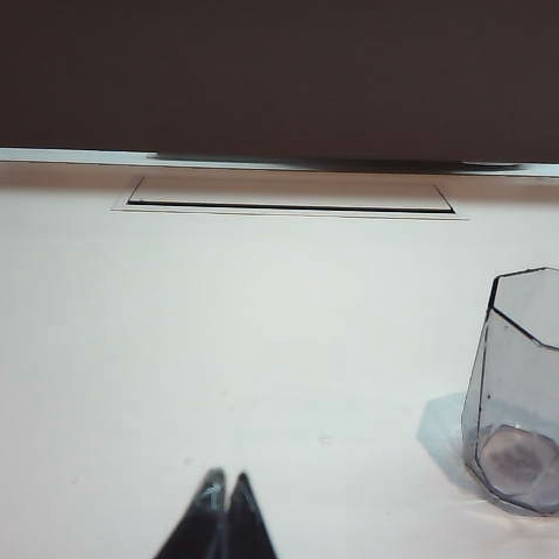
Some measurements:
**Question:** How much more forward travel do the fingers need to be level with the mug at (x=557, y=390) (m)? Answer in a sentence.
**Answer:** The along-axis distance from the fingertips to the mug at (x=557, y=390) works out to 0.107 meters.

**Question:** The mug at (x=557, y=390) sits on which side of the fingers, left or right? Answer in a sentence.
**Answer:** For alignment with the mug at (x=557, y=390), the direction of travel is right.

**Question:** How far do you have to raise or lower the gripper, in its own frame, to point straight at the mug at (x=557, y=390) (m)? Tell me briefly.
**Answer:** Move 0.067 meters down.

